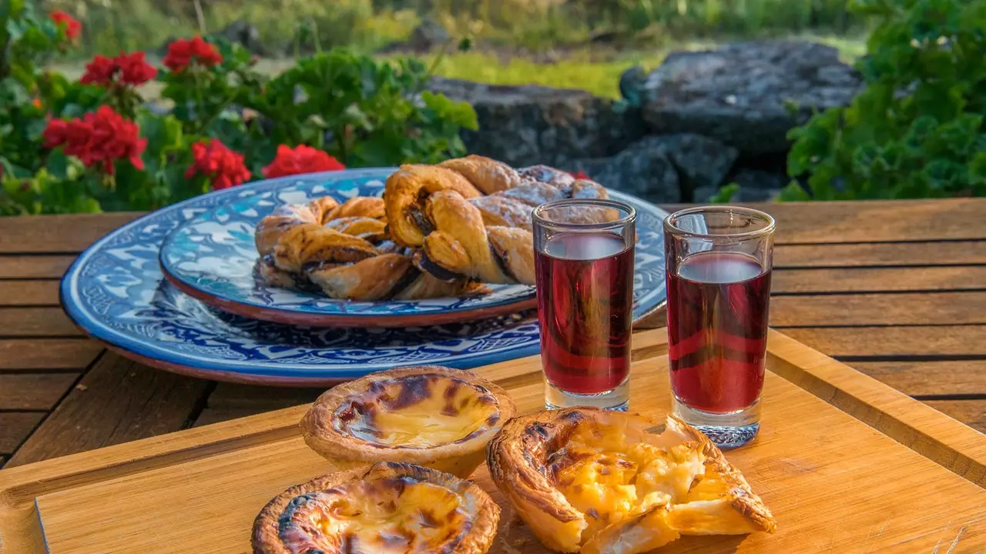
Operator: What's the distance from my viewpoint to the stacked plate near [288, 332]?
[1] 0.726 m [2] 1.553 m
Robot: [1] 0.726 m
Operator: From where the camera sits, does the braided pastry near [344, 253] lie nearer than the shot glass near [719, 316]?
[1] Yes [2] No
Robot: [2] No
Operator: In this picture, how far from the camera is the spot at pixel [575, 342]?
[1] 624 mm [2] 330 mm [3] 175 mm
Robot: [1] 624 mm
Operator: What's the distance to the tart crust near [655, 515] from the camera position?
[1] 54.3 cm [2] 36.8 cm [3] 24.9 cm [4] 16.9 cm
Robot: [1] 54.3 cm
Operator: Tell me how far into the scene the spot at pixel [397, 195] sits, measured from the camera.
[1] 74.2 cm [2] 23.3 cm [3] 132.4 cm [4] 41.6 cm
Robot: [1] 74.2 cm
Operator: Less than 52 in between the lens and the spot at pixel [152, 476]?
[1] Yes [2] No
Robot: [1] Yes
